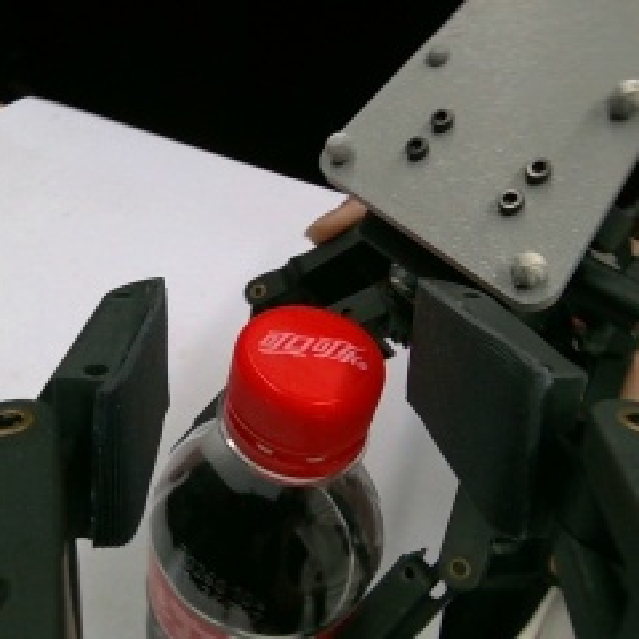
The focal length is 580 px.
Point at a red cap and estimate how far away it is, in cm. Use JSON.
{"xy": [304, 387], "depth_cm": 11.1}
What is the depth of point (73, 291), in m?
0.399
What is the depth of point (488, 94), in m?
0.118
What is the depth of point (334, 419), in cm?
11.0
